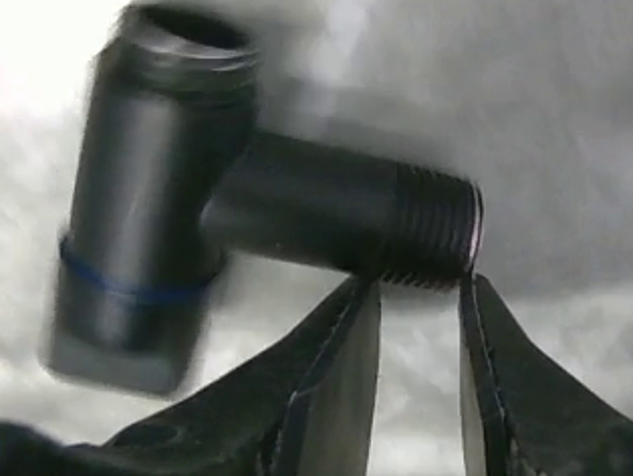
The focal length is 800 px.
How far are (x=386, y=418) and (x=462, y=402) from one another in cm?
4.1

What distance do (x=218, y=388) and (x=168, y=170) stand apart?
0.140 feet

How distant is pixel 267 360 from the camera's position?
104 mm

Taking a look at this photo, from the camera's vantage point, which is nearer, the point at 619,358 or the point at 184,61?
the point at 184,61

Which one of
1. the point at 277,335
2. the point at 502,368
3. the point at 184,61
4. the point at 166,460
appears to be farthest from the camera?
the point at 277,335

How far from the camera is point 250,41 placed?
0.421 ft

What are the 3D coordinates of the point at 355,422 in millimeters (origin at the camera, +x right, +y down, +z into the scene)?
(7, 32, 140)

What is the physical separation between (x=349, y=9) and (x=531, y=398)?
0.070 metres

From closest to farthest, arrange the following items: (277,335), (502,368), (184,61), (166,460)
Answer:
(166,460), (502,368), (184,61), (277,335)

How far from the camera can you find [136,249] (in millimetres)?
133

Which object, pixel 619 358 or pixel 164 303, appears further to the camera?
pixel 619 358

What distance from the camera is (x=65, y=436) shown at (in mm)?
178

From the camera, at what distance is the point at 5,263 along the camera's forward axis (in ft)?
0.505

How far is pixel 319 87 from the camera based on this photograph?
133mm

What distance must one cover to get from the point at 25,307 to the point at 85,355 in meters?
0.021

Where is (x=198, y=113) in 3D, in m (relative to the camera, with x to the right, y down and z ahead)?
(-0.017, -0.019, 0.123)

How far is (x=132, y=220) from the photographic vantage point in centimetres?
13.1

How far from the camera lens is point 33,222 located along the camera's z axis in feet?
0.489

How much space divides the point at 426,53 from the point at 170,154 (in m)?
0.044

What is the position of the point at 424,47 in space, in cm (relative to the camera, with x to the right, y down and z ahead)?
(1.8, -3.2, 12.9)

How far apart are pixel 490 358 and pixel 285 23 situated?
0.063 m

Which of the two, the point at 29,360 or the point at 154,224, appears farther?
the point at 29,360

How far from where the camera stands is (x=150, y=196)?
12.8cm
